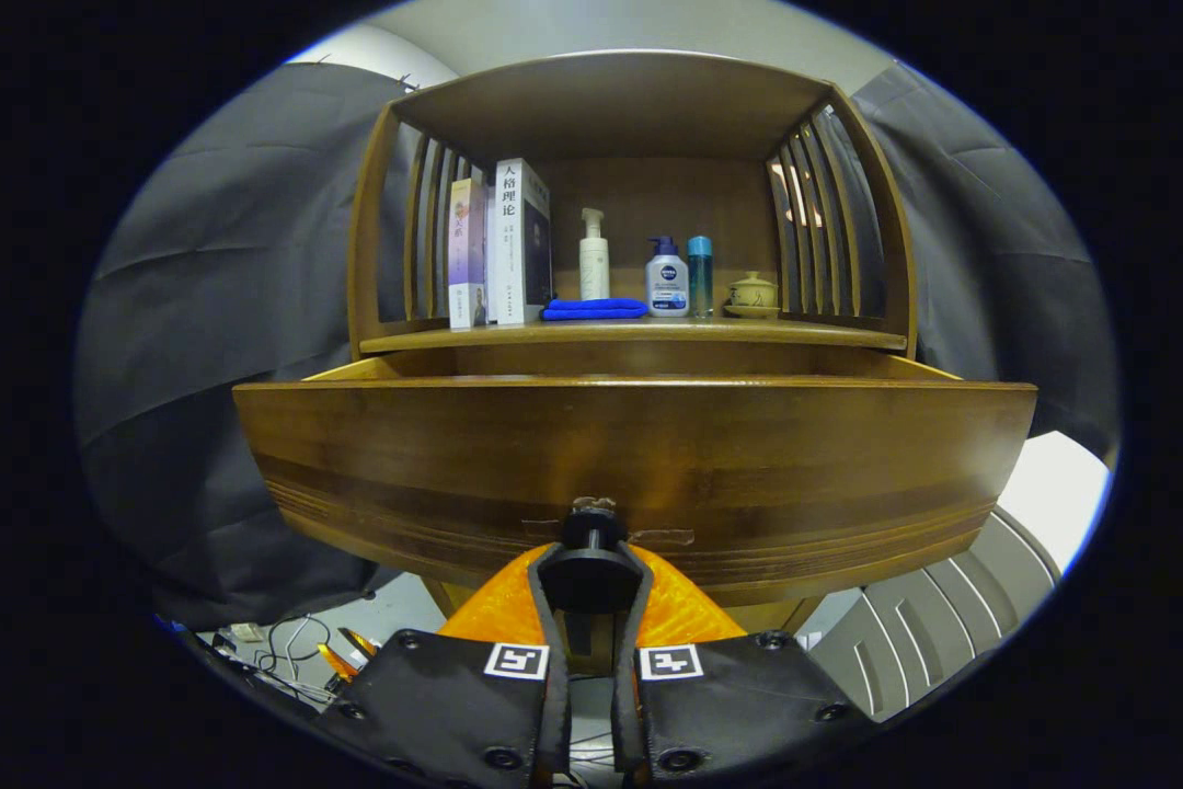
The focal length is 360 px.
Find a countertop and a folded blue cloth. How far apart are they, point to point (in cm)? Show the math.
Countertop: pixel (644, 332), depth ≈ 27.2 cm
Folded blue cloth: pixel (594, 310), depth ≈ 44.7 cm
Difference across the image ≈ 8.8 cm
Depth difference = 44.7 − 27.2 = 17.5 cm
Straight-line distance = √(difference across the image² + depth difference²) = √(8.8² + 17.5²) = 19.6 cm
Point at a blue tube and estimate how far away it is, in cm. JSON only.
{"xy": [700, 276], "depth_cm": 47.6}
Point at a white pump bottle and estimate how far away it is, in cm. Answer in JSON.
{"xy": [594, 258], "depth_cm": 47.7}
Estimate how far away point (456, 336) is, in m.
0.296
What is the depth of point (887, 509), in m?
0.143
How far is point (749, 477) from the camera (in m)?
0.142
